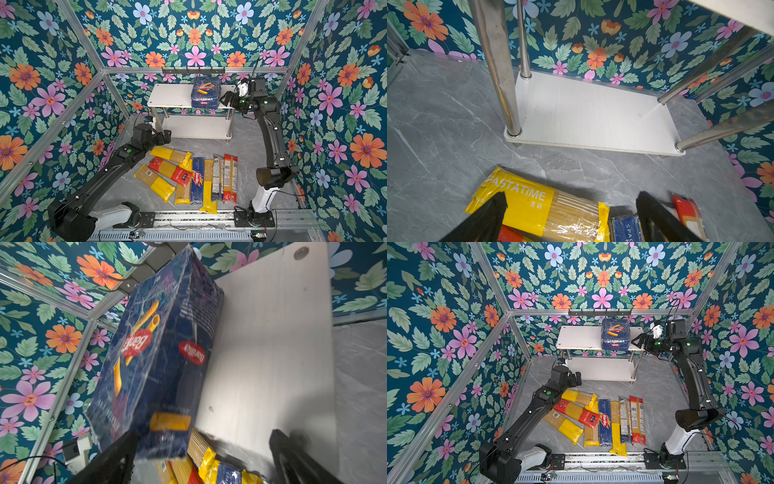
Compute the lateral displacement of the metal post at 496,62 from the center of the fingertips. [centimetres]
left by 7.8 cm

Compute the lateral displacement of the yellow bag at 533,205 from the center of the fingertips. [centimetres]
left by 7.3 cm

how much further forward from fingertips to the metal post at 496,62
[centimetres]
9.2 cm

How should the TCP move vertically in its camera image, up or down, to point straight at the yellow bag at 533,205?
down

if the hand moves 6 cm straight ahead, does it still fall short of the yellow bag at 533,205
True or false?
true

